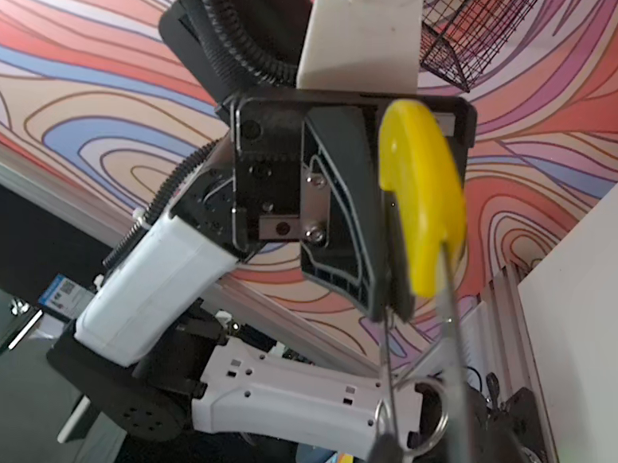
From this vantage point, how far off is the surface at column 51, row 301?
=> 940 mm
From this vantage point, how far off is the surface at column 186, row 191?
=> 343 mm
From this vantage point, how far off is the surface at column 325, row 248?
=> 214 mm
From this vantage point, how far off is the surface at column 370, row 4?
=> 184 mm
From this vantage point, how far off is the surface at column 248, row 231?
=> 242 mm
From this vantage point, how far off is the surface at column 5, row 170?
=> 803 mm
